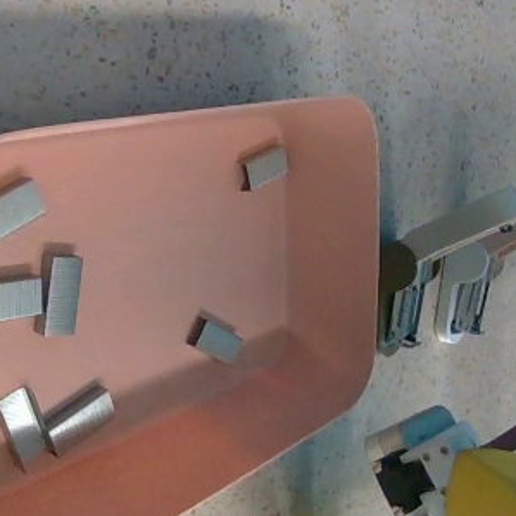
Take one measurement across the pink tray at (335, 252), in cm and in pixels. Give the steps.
Actual span ~ 13.6 cm
Edge pixels: (133, 117), (186, 509)
Apparent span = sqrt((186 - 133)**2 + (509 - 117)**2) = 396 px
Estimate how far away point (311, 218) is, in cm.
29.3
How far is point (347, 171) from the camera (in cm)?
27.6
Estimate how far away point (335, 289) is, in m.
0.291
